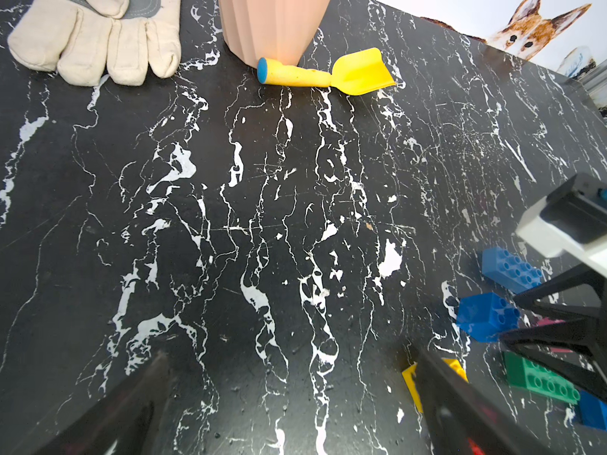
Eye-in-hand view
### Which way does the cream work glove slide in the picture if it's pulled away from the yellow toy shovel, right or left?
left

### To make the yellow toy shovel bump the cream work glove by a sideways shove, should the shove go rightward or leftward, as the camera sees it?
leftward

### If a sensor reports each object's distance from the lens in meters, which reading would be lower, the cream work glove or the yellow toy shovel?
the cream work glove

